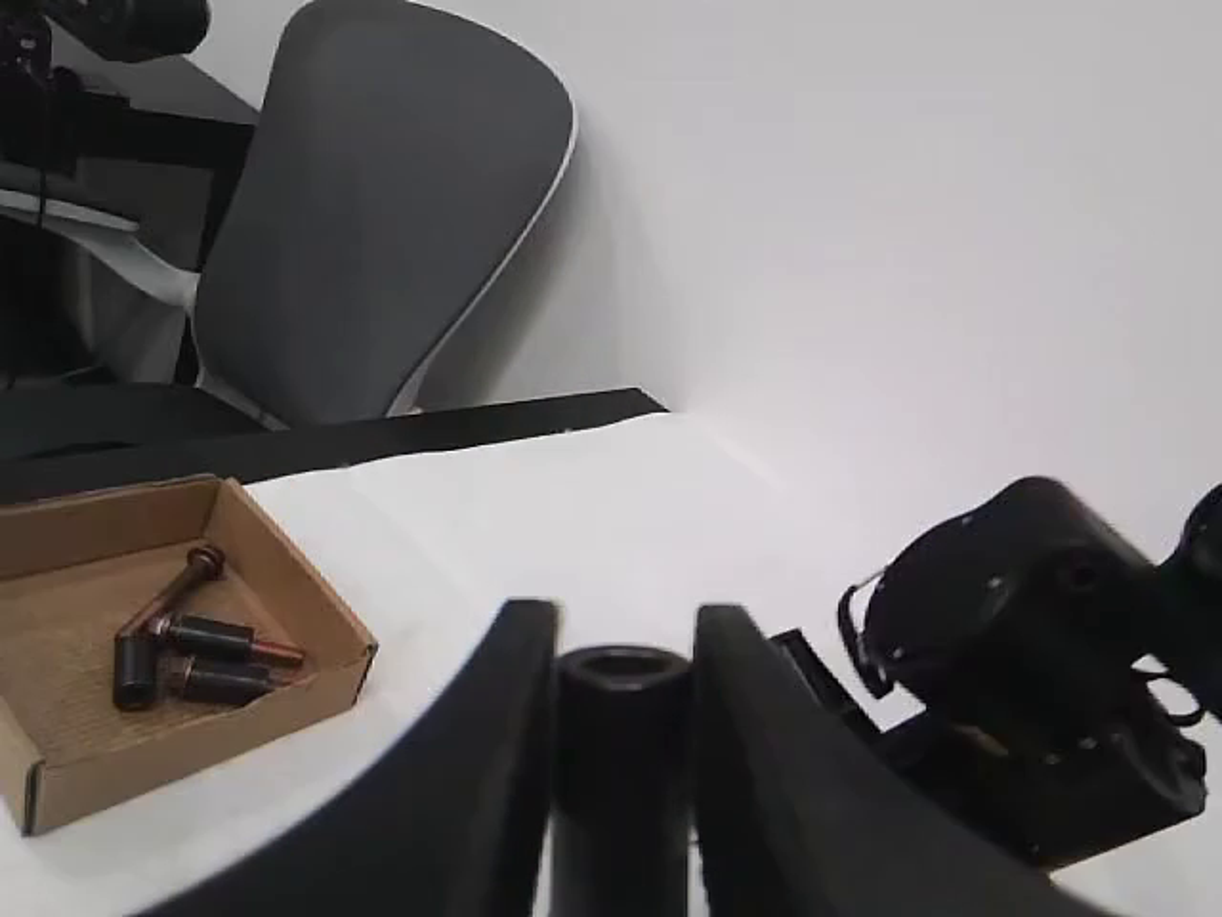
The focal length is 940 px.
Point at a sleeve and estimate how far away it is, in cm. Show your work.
Location: (621, 767)
Endpoints: (555, 780), (687, 783)
Size in pixels = √((687 − 555)² + (783 − 780)²) = 132 px
Real size ≈ 1.5 cm
Distance from the camera = focal length × real size / size in pixels = 940 × 1.5 / 132 = 10.7 cm
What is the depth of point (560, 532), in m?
0.678
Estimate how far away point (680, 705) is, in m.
0.106
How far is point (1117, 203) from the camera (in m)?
0.669
